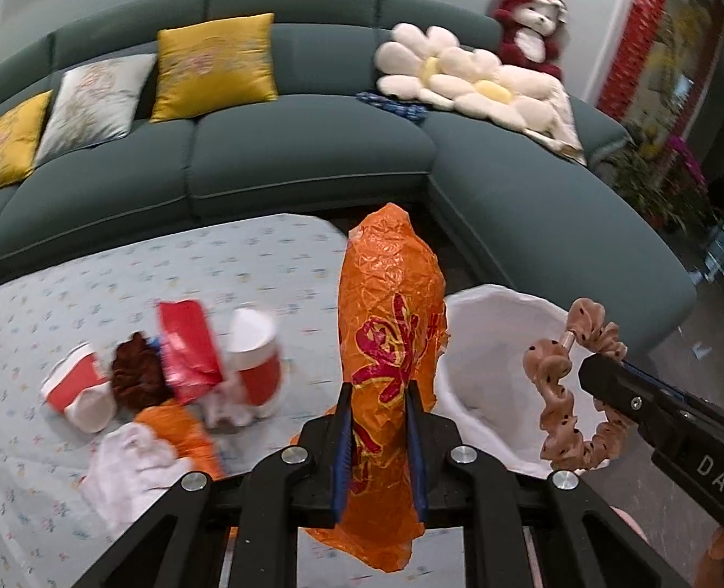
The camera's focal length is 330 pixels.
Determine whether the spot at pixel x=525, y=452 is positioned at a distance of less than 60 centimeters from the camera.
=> yes
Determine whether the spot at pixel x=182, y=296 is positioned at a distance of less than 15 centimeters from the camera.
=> no
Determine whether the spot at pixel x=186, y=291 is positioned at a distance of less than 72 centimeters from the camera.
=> yes
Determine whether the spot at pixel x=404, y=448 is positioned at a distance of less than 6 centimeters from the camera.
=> no
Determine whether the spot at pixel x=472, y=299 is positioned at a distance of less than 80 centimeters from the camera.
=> yes
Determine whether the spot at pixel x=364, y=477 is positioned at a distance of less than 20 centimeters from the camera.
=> yes
